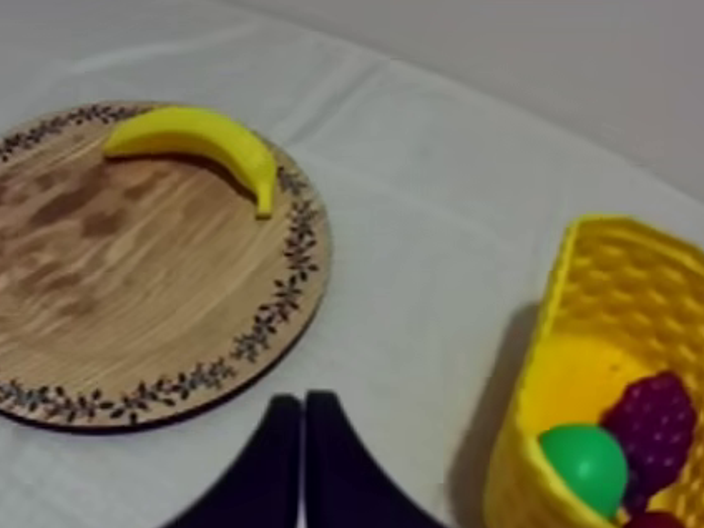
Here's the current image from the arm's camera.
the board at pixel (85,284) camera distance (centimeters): 40
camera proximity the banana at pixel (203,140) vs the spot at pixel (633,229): spot at pixel (633,229)
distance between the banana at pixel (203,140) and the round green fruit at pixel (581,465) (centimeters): 34
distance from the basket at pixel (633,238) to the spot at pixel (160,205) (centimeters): 33
